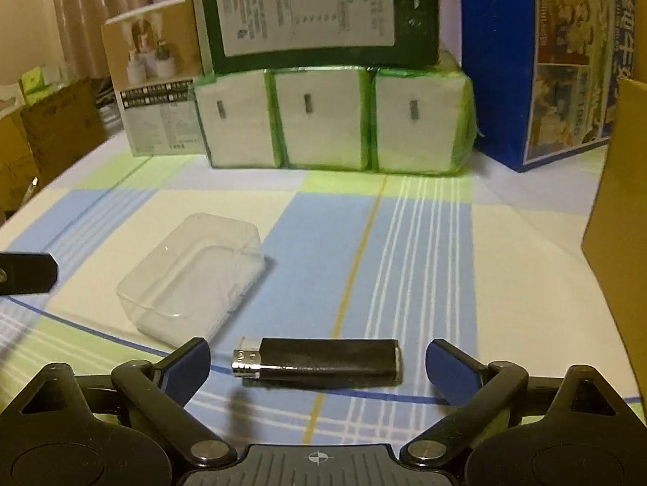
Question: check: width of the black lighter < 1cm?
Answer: No.

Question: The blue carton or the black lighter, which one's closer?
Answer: black lighter

